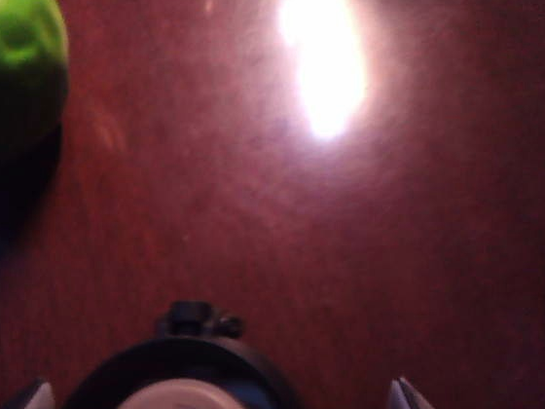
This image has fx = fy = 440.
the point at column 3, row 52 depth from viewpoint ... 12.1 centimetres.
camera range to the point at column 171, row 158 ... 17.3 centimetres.
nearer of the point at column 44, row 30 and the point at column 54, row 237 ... The point at column 44, row 30.
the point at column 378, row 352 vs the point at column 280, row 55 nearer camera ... The point at column 378, row 352.
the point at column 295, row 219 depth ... 16.7 centimetres.
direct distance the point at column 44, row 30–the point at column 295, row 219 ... 10.2 centimetres.
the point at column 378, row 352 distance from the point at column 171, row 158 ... 10.4 centimetres.
